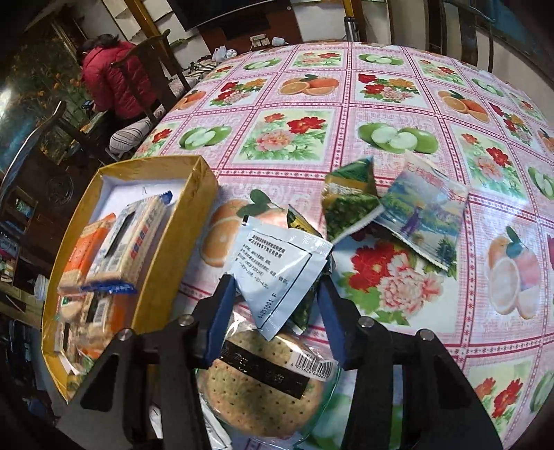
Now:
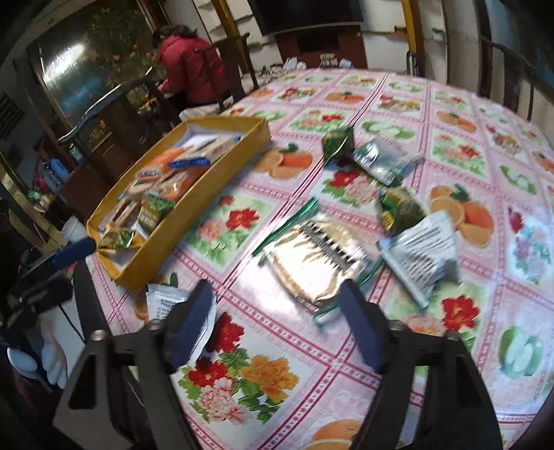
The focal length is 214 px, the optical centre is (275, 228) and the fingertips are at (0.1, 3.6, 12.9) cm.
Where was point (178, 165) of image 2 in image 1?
[93, 289]
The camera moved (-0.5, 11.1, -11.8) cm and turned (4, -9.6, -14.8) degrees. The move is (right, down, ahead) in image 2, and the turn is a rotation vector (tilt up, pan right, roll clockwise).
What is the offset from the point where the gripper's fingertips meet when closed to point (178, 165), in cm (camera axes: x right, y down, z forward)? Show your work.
Same point in image 1: (93, 289)
Lens distortion: too large to triangulate
Depth by eye: about 27.0 cm
Right of the camera: about -13.7 cm
Down from the camera: about -8.9 cm
From the fingertips = (right, down, depth) - fingertips = (-13.7, -8.9, 27.0) - (0.1, 3.6, 12.9) = (-13.8, -12.5, 14.1) cm
Is that point where the fingertips would close? no
